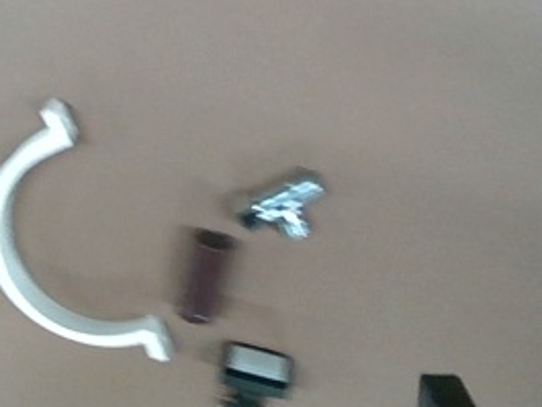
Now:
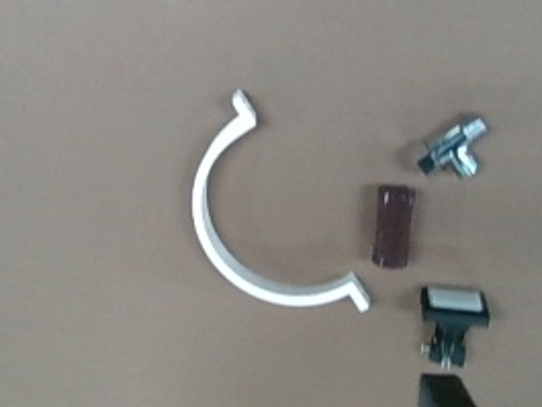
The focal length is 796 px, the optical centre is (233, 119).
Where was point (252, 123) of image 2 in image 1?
[71, 140]
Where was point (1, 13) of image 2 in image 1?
out of view
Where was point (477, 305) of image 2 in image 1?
[279, 375]
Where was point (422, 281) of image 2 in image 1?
[228, 337]
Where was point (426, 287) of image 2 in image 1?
[231, 344]
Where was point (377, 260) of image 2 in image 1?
[183, 307]
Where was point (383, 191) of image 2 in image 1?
[201, 237]
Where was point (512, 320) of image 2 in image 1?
[317, 392]
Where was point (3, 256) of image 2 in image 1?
out of view
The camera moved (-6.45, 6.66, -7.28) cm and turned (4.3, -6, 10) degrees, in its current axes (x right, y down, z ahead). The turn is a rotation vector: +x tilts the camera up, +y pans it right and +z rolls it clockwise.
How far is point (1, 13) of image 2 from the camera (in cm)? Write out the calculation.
In image 1: out of view, so can't triangulate
Estimated depth ≈ 64.6 cm
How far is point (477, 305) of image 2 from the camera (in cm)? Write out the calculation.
In image 1: (279, 375)
Lens distortion: small
Corrected for the turn = (279, 375) rotated by (-4.3, 6, -10) degrees = (417, 427)
Shift in y = 427 - 305 = 122 px
Pixels from centre = 427 - 119 = 308 px
Depth = (focal length × move down - pixels from centre × move ahead) / shift = (796 × 6.66 - 308 × (-7.28)) / 122 = (5301.36 - (-2242.24)) / 122 = 7543.6 / 122 = 61.8 cm
